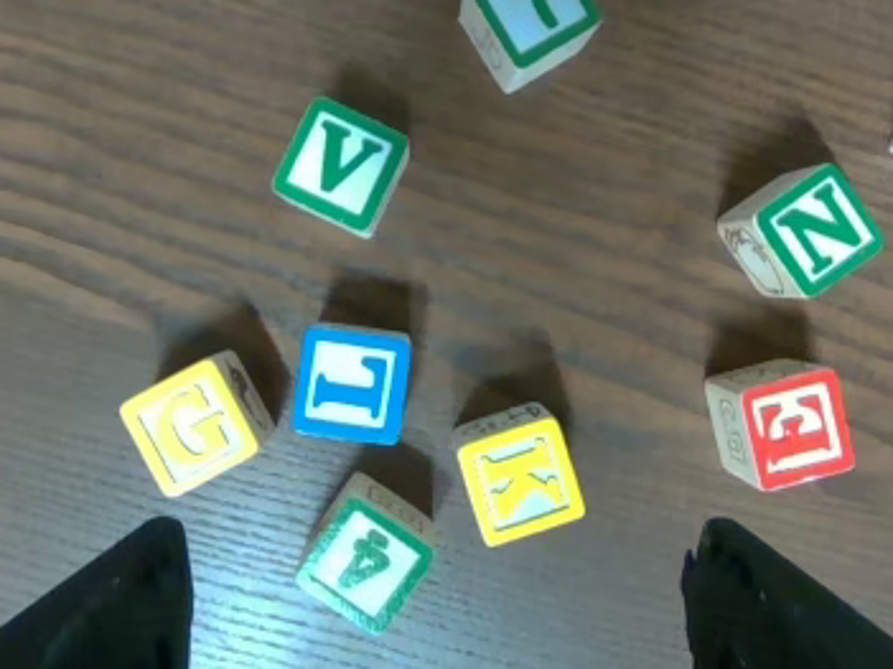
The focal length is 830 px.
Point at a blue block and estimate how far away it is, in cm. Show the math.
Position in the image: (352, 393)
Opposite edges: (344, 441), (358, 330)
Size in the image = sqrt((358 - 344)**2 + (441 - 330)**2) = 112 px
Actual size ~ 3.1 cm
Distance from the camera = focal length * actual size / size in the image = 830 * 3.1 / 112 = 23.0 cm
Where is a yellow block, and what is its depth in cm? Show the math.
Position in the image: (515, 461)
Opposite edges: (503, 429), (538, 533)
Size in the image = sqrt((538 - 503)**2 + (533 - 429)**2) = 110 px
Actual size ~ 3.1 cm
Distance from the camera = focal length * actual size / size in the image = 830 * 3.1 / 110 = 23.4 cm
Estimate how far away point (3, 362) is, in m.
0.258
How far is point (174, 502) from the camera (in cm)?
26.0
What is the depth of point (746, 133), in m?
0.267
